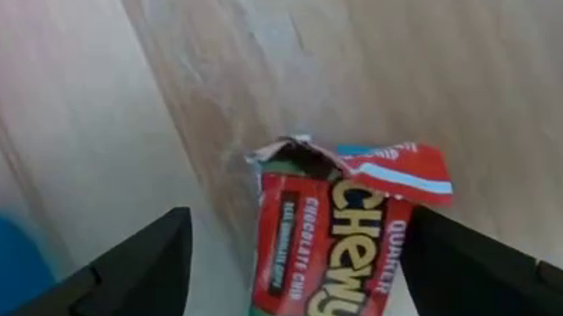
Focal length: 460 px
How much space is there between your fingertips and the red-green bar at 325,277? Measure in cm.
Looks like 2.6 centimeters.
